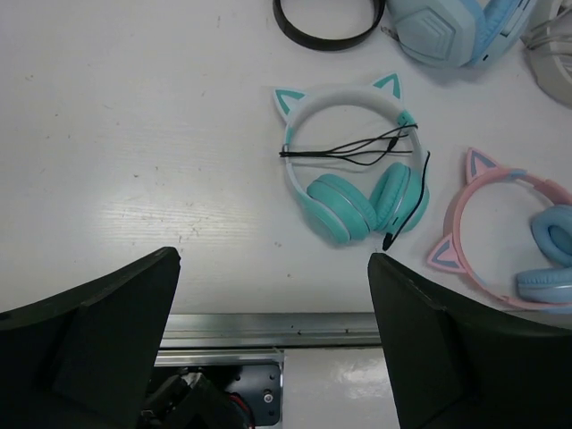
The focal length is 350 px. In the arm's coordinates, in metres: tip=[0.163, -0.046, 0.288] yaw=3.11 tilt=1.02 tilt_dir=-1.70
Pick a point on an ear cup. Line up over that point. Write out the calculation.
Ear cup: pixel (324, 189)
Spot straight below the gripper: (244, 260)
Gap right in the picture ≈ 0.083 m
Gap up in the picture ≈ 0.078 m
Picture right, in the arm's axes = (cos(yaw), sin(yaw)) = (cos(3.11), sin(3.11)) = (-1.000, 0.032)
Picture up, in the arm's axes = (-sin(yaw), cos(yaw)) = (-0.032, -1.000)
Move = gap right * picture right + gap up * picture up = 0.083 * (-1.000, 0.032) + 0.078 * (-0.032, -1.000) = (-0.085, -0.075) m
New position = tip + move = (0.163, -0.046) + (-0.085, -0.075) = (0.078, -0.121) m
Length of the move = sqrt((-0.085)^2 + (-0.075)^2) = 0.113 m
Lined up before the move (within 0.02 m)? 0.113 >= 0.02, so no
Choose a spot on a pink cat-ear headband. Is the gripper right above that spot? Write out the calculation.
Pink cat-ear headband: pixel (549, 286)
Spot straight below the gripper: (244, 260)
Gap right in the picture ≈ 0.366 m
Gap up in the picture ≈ -0.027 m
Picture right, in the arm's axes = (cos(yaw), sin(yaw)) = (cos(3.11), sin(3.11)) = (-1.000, 0.032)
Picture up, in the arm's axes = (-sin(yaw), cos(yaw)) = (-0.032, -1.000)
Move = gap right * picture right + gap up * picture up = 0.366 * (-1.000, 0.032) + (-0.027) * (-0.032, -1.000) = (-0.365, 0.039) m
New position = tip + move = (0.163, -0.046) + (-0.365, 0.039) = (-0.202, -0.007) m
Length of the move = sqrt((-0.365)^2 + 0.039^2) = 0.367 m
Lined up (within 0.02 m)? 0.367 >= 0.02, so no
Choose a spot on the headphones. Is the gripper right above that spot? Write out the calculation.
Headphones: pixel (445, 33)
Spot straight below the gripper: (244, 260)
Gap right in the picture ≈ 0.227 m
Gap up in the picture ≈ 0.269 m
Picture right, in the arm's axes = (cos(yaw), sin(yaw)) = (cos(3.11), sin(3.11)) = (-1.000, 0.032)
Picture up, in the arm's axes = (-sin(yaw), cos(yaw)) = (-0.032, -1.000)
Move = gap right * picture right + gap up * picture up = 0.227 * (-1.000, 0.032) + 0.269 * (-0.032, -1.000) = (-0.236, -0.262) m
New position = tip + move = (0.163, -0.046) + (-0.236, -0.262) = (-0.073, -0.308) m
Length of the move = sqrt((-0.236)^2 + (-0.262)^2) = 0.353 m
Lined up (within 0.02 m)? 0.353 >= 0.02, so no
